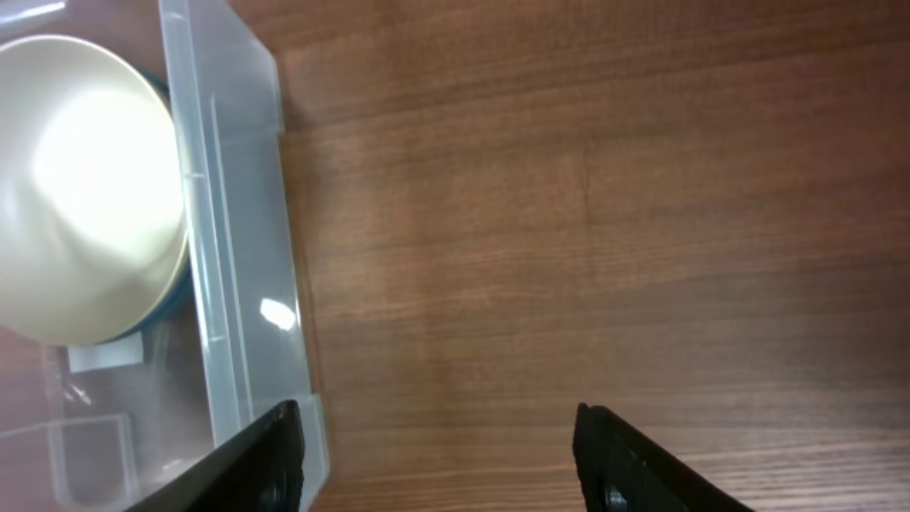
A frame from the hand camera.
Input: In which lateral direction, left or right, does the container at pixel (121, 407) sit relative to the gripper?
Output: Hmm, left.
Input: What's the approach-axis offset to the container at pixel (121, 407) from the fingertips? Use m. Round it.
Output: 0.21 m ahead.
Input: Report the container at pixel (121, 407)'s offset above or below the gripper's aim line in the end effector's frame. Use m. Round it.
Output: Shift 0.20 m down.
